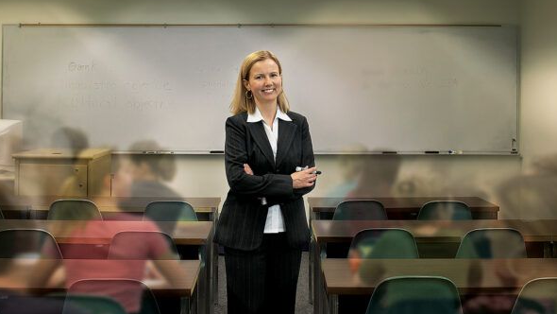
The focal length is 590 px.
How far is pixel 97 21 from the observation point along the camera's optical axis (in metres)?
5.63

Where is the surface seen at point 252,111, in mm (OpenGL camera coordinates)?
(-95, 168, -2176)

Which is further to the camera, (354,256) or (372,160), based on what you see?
(372,160)

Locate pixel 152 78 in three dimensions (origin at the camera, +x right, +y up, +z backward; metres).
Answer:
(-1.21, 0.75, -5.65)

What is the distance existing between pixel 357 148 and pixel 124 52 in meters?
2.41

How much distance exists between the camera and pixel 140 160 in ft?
18.6

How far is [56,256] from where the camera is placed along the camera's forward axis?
2.63m

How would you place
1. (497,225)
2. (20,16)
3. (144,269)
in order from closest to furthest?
(144,269), (497,225), (20,16)

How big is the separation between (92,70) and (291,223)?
4101 millimetres

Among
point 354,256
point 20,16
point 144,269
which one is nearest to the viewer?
point 144,269

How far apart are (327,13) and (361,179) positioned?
162cm

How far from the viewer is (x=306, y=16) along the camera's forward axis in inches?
223

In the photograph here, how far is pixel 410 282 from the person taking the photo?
1814 mm

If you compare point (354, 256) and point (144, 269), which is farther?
point (354, 256)

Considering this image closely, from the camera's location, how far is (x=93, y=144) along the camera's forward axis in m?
5.63

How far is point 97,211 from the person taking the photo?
3.40 m

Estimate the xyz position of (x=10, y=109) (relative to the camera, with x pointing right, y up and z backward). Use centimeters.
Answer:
(-256, 46, -562)

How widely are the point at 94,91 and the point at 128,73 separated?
365 millimetres

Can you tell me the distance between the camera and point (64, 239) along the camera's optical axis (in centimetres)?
285

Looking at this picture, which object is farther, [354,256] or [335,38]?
[335,38]

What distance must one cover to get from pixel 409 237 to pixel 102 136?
12.4 feet

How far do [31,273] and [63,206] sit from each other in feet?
4.43

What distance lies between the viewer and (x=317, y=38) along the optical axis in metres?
5.68
